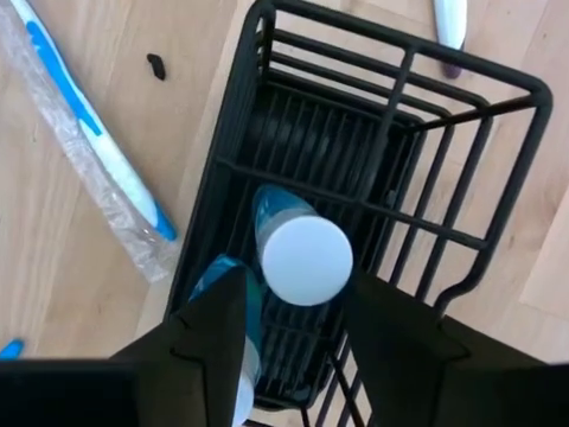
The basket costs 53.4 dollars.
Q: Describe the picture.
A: A gripper reaches over a black wire basket holding blue containers with white ends, with a wrapped toothbrush beside it on a light wooden surface.
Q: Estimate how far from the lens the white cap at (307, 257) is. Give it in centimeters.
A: 9.4 cm.
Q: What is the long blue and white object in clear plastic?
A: A wrapped toothbrush
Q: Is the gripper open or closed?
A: The gripper is open.
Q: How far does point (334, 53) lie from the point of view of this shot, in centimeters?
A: 11.0 cm.
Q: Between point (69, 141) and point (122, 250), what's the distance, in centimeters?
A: 6.0 cm.
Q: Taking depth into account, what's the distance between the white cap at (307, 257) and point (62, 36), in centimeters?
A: 16.6 cm.
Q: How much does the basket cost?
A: The basket costs 53.4 dollars.
